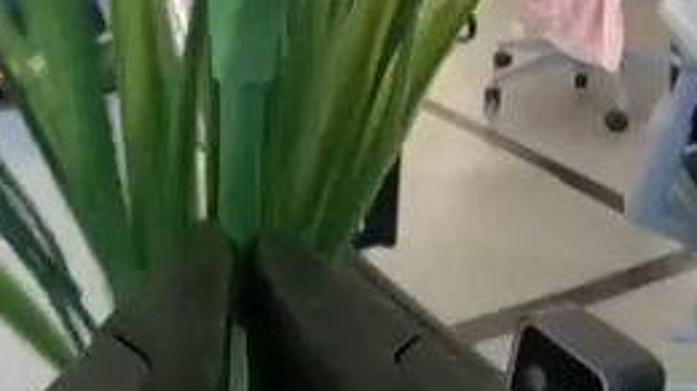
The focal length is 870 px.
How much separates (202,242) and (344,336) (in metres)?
0.025

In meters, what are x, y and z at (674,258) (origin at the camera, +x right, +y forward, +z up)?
(0.710, 2.165, -0.134)

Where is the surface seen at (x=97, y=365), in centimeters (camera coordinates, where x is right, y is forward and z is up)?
(-2.0, 6.7, -1.3)

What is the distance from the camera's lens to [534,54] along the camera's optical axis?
3057 mm

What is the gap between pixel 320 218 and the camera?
11.3 centimetres

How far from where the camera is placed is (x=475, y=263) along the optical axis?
6.848ft

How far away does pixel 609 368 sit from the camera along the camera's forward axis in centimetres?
33.0

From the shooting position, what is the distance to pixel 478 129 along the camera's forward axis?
9.038ft

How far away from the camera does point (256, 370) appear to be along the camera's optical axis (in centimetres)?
9.3

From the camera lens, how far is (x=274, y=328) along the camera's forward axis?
0.277 ft

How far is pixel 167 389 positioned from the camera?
6.4 cm

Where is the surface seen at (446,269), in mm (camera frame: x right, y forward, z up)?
(206, 2069, -162)

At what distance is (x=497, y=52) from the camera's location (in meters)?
3.297
